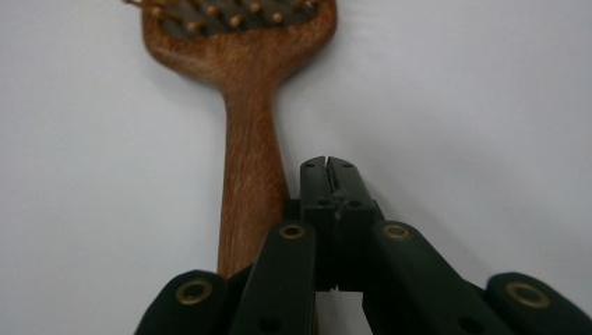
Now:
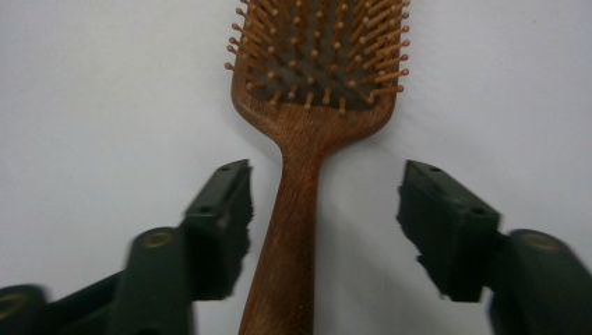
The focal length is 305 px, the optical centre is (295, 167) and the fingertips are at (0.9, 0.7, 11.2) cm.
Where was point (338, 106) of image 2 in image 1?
[273, 25]
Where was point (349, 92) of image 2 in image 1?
[282, 4]
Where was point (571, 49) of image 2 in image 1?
out of view
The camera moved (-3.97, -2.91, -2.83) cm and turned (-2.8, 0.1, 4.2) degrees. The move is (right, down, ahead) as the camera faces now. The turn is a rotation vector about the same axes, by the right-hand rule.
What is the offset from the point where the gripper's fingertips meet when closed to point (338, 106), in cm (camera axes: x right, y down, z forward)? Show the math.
In image 1: (273, 25)
Lens distortion: small
Corrected for the turn = (273, 25) rotated by (2.8, -0.1, -4.2) degrees = (261, 9)
Disparity in y = 9 - 106 = -97 px
Pixels from centre = 9 - 167 = -158 px
Depth = (focal length · move down - pixels from centre · move ahead) / disparity = (305 · (-2.91) - (-158) · (-2.83)) / (-97) = (-887.55 - 447.14) / (-97) = -1334.69 / (-97) = 13.8 cm
Right of the camera = (x - centre x) · depth / focal length = (338 - 295) · 13.8 / 305 = 1.9 cm
Down from the camera = (y - centre y) · depth / focal length = (106 - 167) · 13.8 / 305 = -2.8 cm
From the fingertips = (right, down, depth) - fingertips = (1.9, -2.8, 13.8) - (0.9, 0.7, 11.2) = (1.0, -3.5, 2.6) cm
Between the fingers? no
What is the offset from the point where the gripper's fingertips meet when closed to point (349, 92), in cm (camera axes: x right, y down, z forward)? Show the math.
In image 1: (282, 4)
Lens distortion: small
Corrected for the turn = (282, 4) rotated by (2.8, -0.1, -4.2) degrees = (268, -14)
Disparity in y = -14 - 92 = -106 px
Pixels from centre = -14 - 167 = -181 px
Depth = (focal length · move down - pixels from centre · move ahead) / disparity = (305 · (-2.91) - (-181) · (-2.83)) / (-106) = (-887.55 - 512.23) / (-106) = -1399.78 / (-106) = 13.2 cm
Right of the camera = (x - centre x) · depth / focal length = (349 - 295) · 13.2 / 305 = 2.3 cm
Down from the camera = (y - centre y) · depth / focal length = (92 - 167) · 13.2 / 305 = -3.2 cm
From the fingertips = (right, down, depth) - fingertips = (2.3, -3.2, 13.2) - (0.9, 0.7, 11.2) = (1.4, -3.9, 2.0) cm
Between the fingers? no
